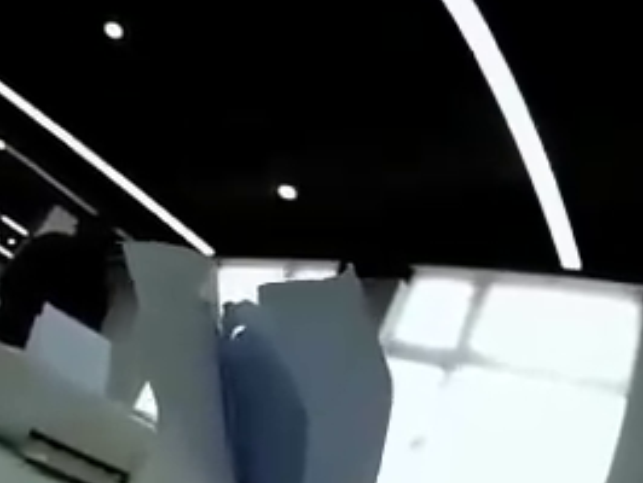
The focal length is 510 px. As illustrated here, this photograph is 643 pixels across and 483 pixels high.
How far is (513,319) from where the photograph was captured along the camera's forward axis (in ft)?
10.23

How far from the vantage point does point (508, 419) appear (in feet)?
8.86

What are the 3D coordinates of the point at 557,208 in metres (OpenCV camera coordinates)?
(1.130, -0.207, 2.275)

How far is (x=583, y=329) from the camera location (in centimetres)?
281.6

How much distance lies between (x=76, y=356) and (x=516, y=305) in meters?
2.82

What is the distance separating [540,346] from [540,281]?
1.616 feet

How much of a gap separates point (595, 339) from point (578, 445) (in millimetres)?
665

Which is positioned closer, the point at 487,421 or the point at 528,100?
the point at 528,100

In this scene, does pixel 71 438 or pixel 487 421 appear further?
pixel 487 421

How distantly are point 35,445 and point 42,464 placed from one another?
0.121 ft

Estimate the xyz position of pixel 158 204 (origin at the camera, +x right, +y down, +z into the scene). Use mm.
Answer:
(-1450, -372, 4469)

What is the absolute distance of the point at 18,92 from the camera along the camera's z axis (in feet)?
11.36

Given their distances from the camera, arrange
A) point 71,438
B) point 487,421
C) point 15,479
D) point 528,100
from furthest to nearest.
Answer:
point 487,421 > point 528,100 > point 71,438 > point 15,479

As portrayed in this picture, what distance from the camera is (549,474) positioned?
235.3 cm

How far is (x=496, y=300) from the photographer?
328.1 centimetres

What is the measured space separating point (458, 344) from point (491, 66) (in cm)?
193.7

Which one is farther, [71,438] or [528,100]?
[528,100]

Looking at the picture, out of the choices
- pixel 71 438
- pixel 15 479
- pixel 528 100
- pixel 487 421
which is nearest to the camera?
pixel 15 479

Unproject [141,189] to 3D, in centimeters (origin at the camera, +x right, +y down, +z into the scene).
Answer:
(-154.7, -49.9, 429.3)

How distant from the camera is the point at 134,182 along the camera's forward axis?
424.1 centimetres

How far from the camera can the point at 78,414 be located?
2.561 feet

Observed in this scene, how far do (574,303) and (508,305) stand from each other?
45.2 cm

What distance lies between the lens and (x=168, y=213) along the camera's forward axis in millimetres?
4619
